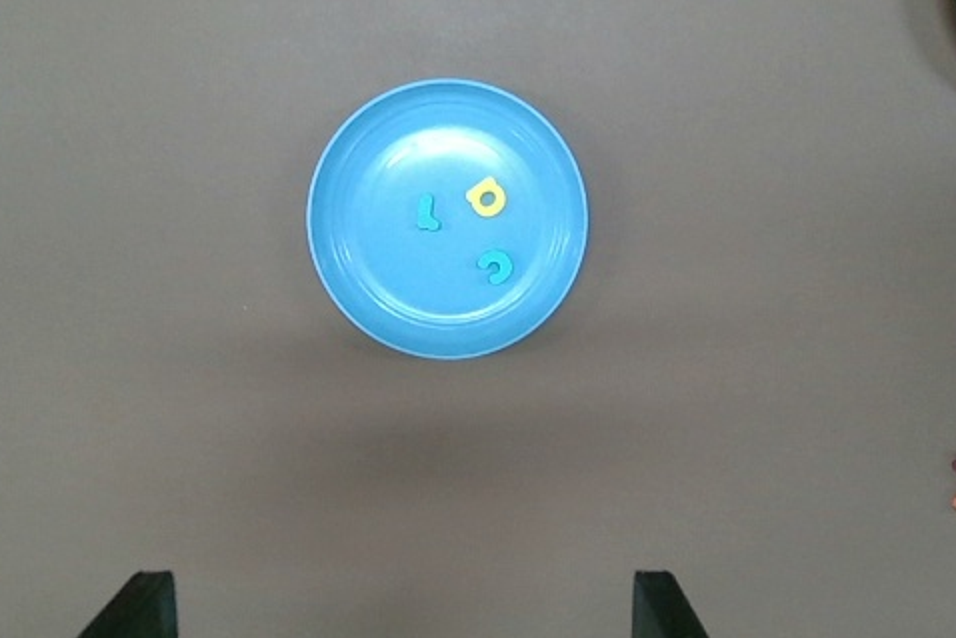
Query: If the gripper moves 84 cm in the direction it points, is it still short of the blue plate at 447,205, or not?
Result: nope
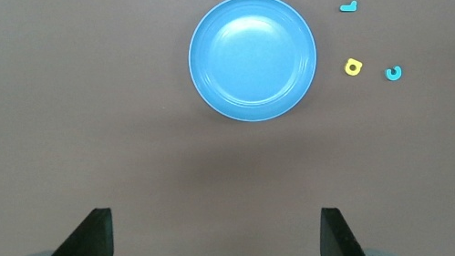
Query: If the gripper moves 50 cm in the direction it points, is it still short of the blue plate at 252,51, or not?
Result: nope
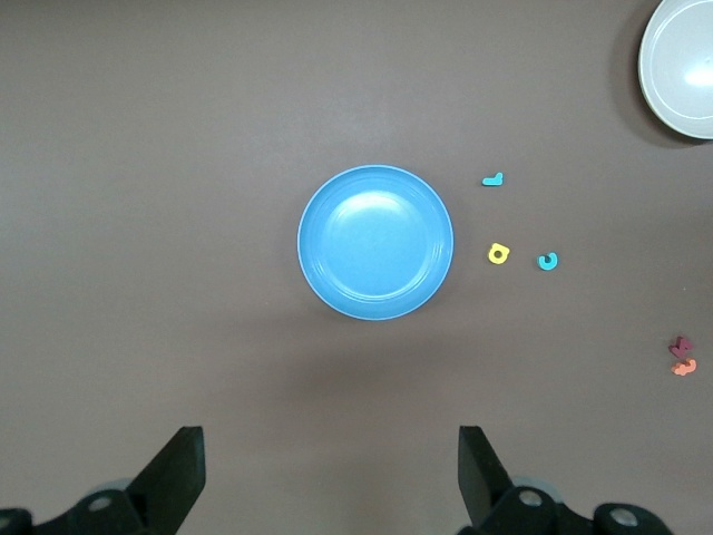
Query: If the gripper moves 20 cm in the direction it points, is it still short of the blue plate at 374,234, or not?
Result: yep
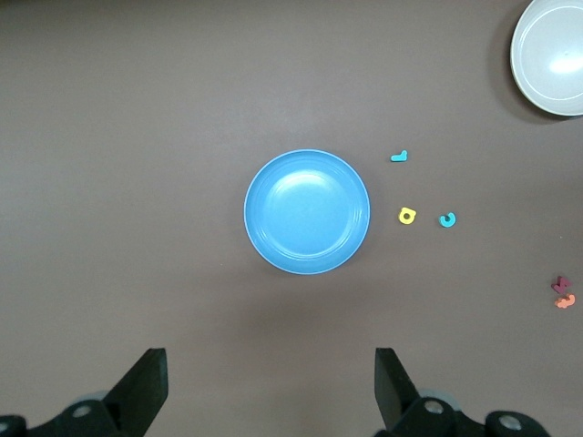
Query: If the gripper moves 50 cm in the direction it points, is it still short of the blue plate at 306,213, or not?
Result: nope
